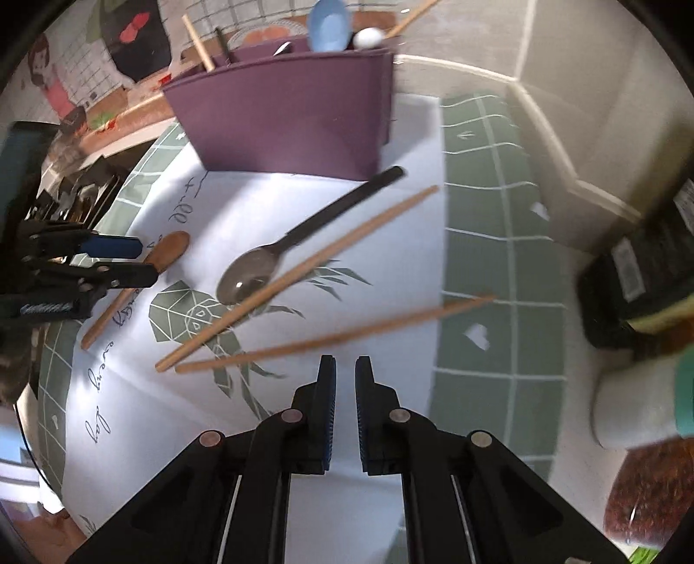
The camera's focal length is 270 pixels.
I want to know how far pixel (x=410, y=403) is from the camera.
=> Estimated at 0.13 m.
Depth to the black handle near (x=345, y=205), please.
=> Roughly 0.18 m from the viewpoint.
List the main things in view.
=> Gripper, mat, spoons, wooden sticks, purple bin, jars
How far away from the viewer does the green checked mat near (x=485, y=242) sit?
=> 0.16 m or so.
Can you tell how far the purple utensil holder near (x=286, y=113) is from the camera?
=> It's about 0.15 m away.
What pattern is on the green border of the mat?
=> White grid lines and small hearts
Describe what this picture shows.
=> A black gripper is held over a green and white mat with spoons and thin wooden sticks lying on it, in front of a purple bin of utensils.
